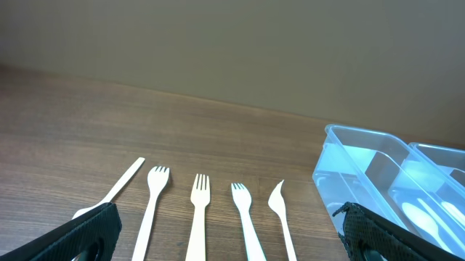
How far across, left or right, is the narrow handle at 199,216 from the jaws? 1.6 inches to the left
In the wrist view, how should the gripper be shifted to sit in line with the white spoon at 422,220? 11.0 inches to the right, 7.8 inches down
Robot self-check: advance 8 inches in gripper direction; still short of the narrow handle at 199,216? no
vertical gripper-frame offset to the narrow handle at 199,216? 6.1 inches down
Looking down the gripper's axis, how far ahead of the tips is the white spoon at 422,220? 7.1 inches
